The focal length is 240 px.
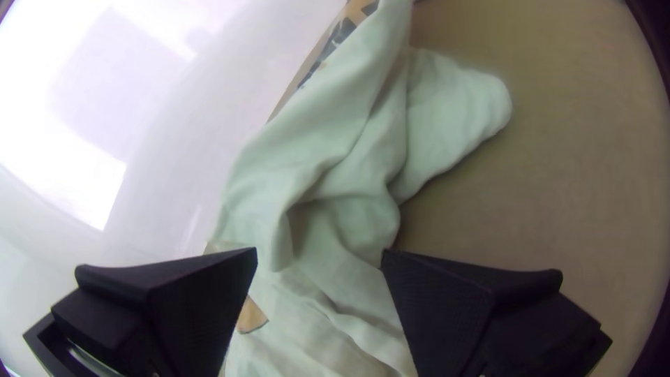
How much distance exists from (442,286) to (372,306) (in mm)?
81

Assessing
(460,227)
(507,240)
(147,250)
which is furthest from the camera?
(147,250)

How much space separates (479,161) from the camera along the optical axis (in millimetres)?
146

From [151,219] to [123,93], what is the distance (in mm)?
260

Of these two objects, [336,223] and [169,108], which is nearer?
[336,223]

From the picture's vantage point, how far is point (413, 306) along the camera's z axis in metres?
0.079

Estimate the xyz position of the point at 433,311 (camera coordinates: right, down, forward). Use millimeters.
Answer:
(38, 39, 66)

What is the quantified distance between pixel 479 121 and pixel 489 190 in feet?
0.163

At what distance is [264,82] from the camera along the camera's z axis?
52.5cm

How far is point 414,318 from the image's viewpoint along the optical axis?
77 millimetres

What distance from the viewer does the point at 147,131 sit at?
1.215ft

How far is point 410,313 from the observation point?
0.264ft

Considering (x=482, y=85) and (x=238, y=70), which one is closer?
(x=482, y=85)

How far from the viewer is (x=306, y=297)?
0.155 meters

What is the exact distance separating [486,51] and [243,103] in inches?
18.78

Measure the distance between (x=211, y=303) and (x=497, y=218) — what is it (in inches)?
6.36

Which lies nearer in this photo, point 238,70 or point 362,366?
point 362,366

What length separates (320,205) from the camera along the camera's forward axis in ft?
0.544

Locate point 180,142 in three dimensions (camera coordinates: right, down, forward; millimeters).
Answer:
(-276, -101, 420)

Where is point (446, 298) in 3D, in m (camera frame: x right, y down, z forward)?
(0.039, 0.032, 0.060)

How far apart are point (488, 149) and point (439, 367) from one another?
152mm

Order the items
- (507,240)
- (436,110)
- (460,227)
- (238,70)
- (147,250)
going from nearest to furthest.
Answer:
(507,240) → (460,227) → (436,110) → (147,250) → (238,70)

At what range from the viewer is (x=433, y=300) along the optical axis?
6.7cm
